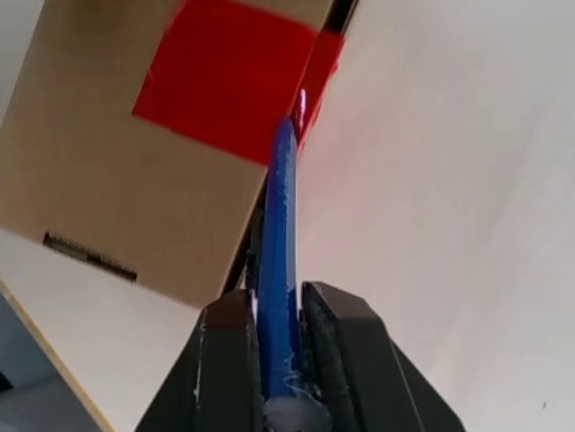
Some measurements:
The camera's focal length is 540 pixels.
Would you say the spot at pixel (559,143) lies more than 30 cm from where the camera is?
nope
